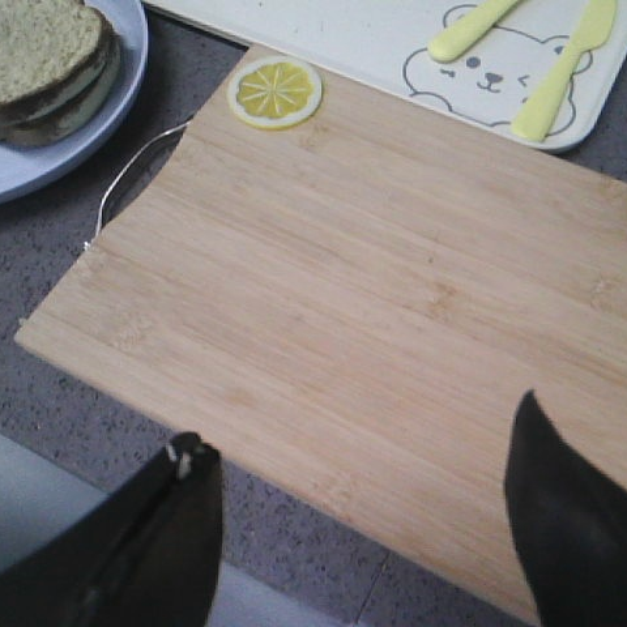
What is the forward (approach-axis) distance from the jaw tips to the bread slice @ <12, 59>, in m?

0.29

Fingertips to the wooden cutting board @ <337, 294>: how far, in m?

0.23

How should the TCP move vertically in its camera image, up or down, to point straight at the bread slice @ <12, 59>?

up

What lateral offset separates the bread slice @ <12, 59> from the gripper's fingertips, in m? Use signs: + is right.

-0.19

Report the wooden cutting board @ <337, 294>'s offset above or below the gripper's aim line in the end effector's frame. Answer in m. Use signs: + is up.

-0.05

